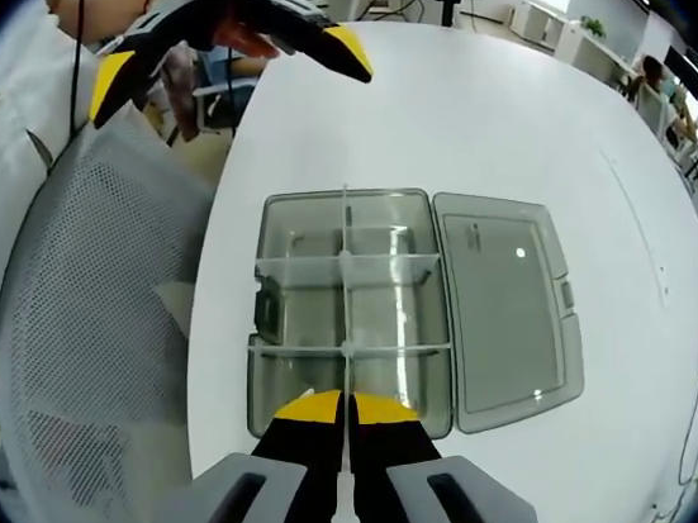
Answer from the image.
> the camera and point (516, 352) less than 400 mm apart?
Yes
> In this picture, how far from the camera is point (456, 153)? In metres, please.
Roughly 0.254 m from the viewpoint.
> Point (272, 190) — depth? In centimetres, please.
About 24.4 cm from the camera.
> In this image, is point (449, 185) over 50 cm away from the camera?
No
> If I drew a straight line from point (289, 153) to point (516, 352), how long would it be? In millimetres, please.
The distance is about 275 mm.
